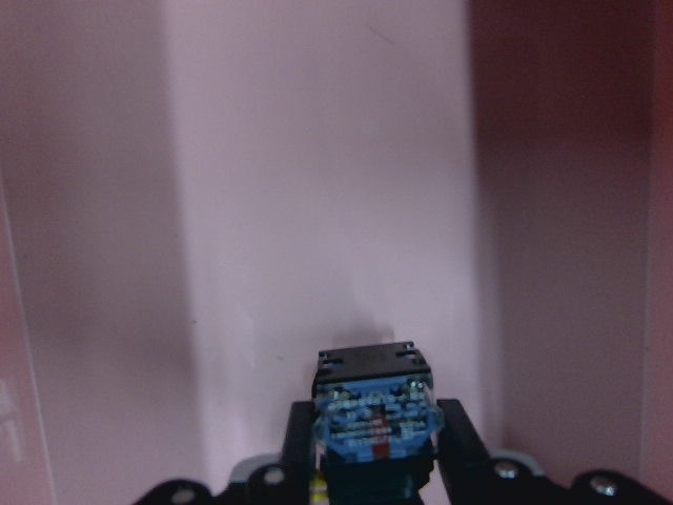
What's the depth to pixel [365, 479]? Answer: 13.4 centimetres
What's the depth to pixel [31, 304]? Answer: 16.5 centimetres
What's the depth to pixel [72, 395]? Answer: 17.0 centimetres
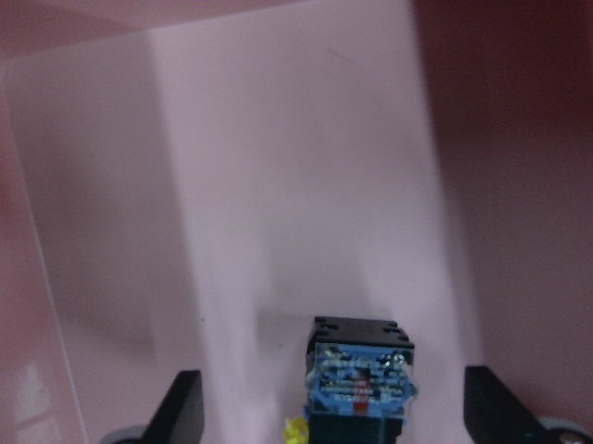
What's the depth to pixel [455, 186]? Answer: 16.3 centimetres
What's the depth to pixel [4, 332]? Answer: 17.1 centimetres
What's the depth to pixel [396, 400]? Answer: 14.0 centimetres
